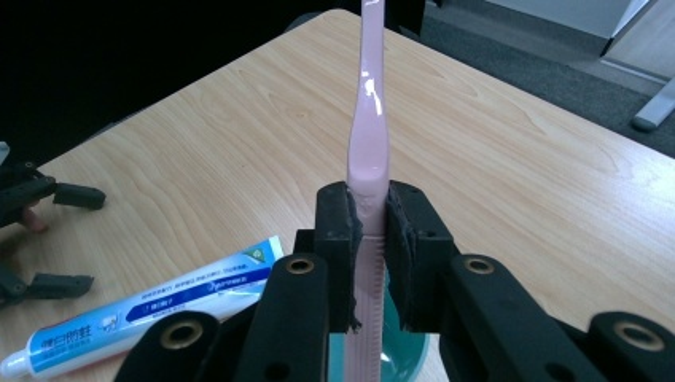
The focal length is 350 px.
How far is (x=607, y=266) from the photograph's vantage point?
26.4 centimetres

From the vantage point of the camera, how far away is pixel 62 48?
0.497m

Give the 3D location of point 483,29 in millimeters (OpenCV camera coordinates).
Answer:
(628, -694, 1465)

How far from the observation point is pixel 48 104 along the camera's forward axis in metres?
0.520

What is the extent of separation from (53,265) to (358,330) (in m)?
0.357

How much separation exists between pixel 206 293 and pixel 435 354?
174 millimetres

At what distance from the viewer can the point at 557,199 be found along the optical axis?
303 mm

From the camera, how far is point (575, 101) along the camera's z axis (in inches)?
46.24

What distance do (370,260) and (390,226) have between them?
0.46 inches

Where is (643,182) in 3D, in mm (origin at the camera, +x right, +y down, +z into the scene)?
(273, -9, 303)

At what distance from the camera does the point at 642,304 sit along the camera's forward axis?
246mm

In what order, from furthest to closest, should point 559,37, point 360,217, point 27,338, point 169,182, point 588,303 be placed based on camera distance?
point 559,37 → point 169,182 → point 27,338 → point 588,303 → point 360,217

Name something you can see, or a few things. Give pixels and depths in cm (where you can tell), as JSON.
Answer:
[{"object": "teal cup", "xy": [398, 352]}, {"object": "bench", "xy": [516, 159], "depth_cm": 33.3}]

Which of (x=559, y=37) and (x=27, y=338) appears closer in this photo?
(x=27, y=338)

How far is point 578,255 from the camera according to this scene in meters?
0.272

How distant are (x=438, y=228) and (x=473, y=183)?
0.869 ft

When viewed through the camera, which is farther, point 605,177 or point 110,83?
point 110,83

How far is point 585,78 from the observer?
123.1 centimetres
